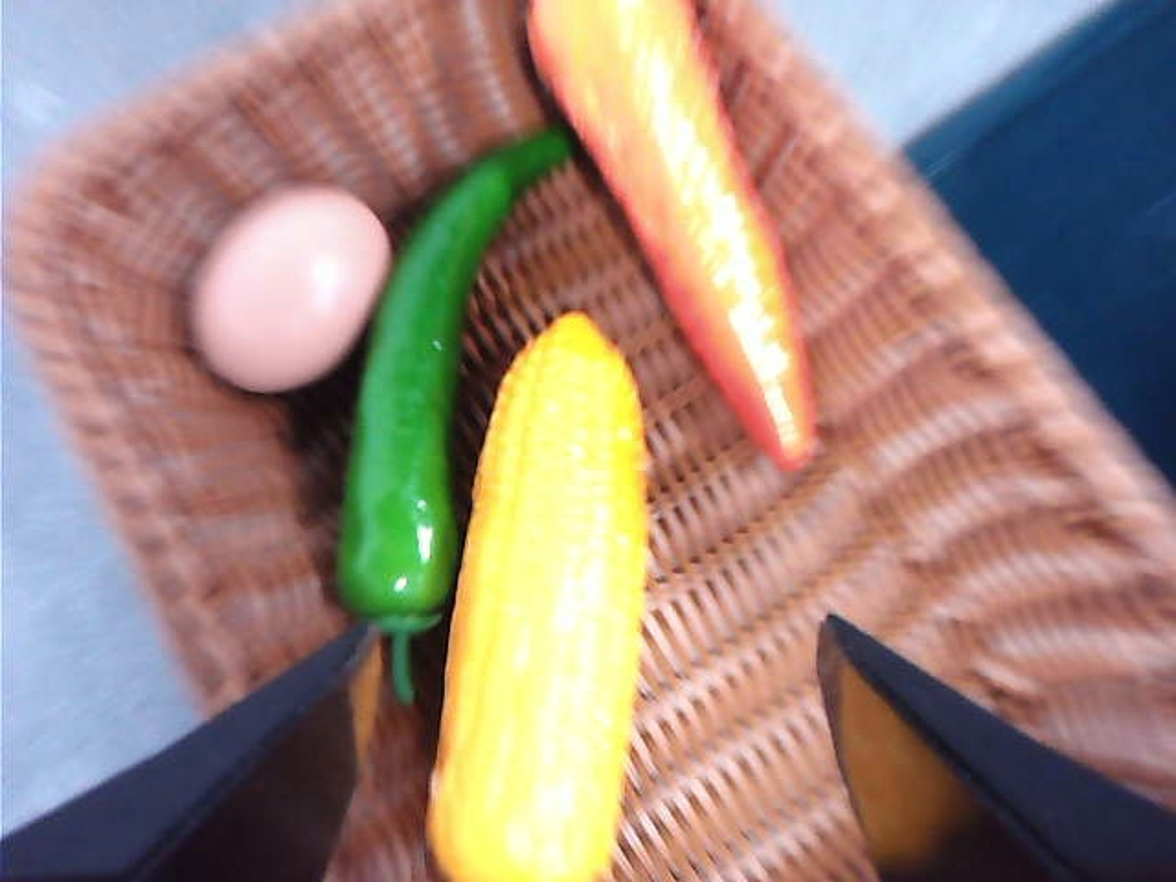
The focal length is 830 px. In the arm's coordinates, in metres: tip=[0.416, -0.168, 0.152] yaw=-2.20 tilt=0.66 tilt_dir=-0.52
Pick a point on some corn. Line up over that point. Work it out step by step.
Corn: at (542, 625)
Spot straight below the gripper: (633, 660)
Error right in the picture: about -0.020 m
Error up in the picture: about 0.007 m
Picture right, in the arm's axes = (cos(yaw), sin(yaw)) = (cos(-2.20), sin(-2.20)) = (-0.589, -0.808)
Picture up, in the arm's axes = (-sin(yaw), cos(yaw)) = (0.808, -0.589)
Move = error right * picture right + error up * picture up = -0.020 * (-0.589, -0.808) + 0.007 * (0.808, -0.589) = (0.017, 0.012) m
New position = tip + move = (0.416, -0.168) + (0.017, 0.012) = (0.433, -0.156) m
Distance to move = sqrt(0.017^2 + 0.012^2) = 0.021 m
Lined up before moving (within 0.02 m)? 0.021 >= 0.02, so no
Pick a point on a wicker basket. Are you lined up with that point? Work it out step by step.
Wicker basket: at (919, 478)
Spot straight below the gripper: (633, 660)
Error right in the picture: about 0.073 m
Error up in the picture: about 0.046 m
Picture right, in the arm's axes = (cos(yaw), sin(yaw)) = (cos(-2.20), sin(-2.20)) = (-0.589, -0.808)
Picture up, in the arm's axes = (-sin(yaw), cos(yaw)) = (0.808, -0.589)
Move = error right * picture right + error up * picture up = 0.073 * (-0.589, -0.808) + 0.046 * (0.808, -0.589) = (-0.006, -0.086) m
New position = tip + move = (0.416, -0.168) + (-0.006, -0.086) = (0.410, -0.254) m
Distance to move = sqrt((-0.006)^2 + (-0.086)^2) = 0.086 m
Lined up (within 0.02 m)? 0.086 >= 0.02, so no
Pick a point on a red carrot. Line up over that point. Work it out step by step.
Red carrot: at (680, 184)
Spot straight below the gripper: (633, 660)
Error right in the picture: about 0.014 m
Error up in the picture: about 0.117 m
Picture right, in the arm's axes = (cos(yaw), sin(yaw)) = (cos(-2.20), sin(-2.20)) = (-0.589, -0.808)
Picture up, in the arm's axes = (-sin(yaw), cos(yaw)) = (0.808, -0.589)
Move = error right * picture right + error up * picture up = 0.014 * (-0.589, -0.808) + 0.117 * (0.808, -0.589) = (0.086, -0.080) m
New position = tip + move = (0.416, -0.168) + (0.086, -0.080) = (0.502, -0.248) m
Distance to move = sqrt(0.086^2 + (-0.080)^2) = 0.117 m
Lined up before moving (within 0.02 m)? 0.117 >= 0.02, so no
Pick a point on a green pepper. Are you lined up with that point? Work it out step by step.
Green pepper: at (414, 423)
Spot straight below the gripper: (633, 660)
Error right in the picture: about -0.056 m
Error up in the picture: about 0.060 m
Picture right, in the arm's axes = (cos(yaw), sin(yaw)) = (cos(-2.20), sin(-2.20)) = (-0.589, -0.808)
Picture up, in the arm's axes = (-sin(yaw), cos(yaw)) = (0.808, -0.589)
Move = error right * picture right + error up * picture up = -0.056 * (-0.589, -0.808) + 0.060 * (0.808, -0.589) = (0.081, 0.010) m
New position = tip + move = (0.416, -0.168) + (0.081, 0.010) = (0.497, -0.158) m
Distance to move = sqrt(0.081^2 + 0.010^2) = 0.082 m
Lined up (within 0.02 m)? 0.082 >= 0.02, so no
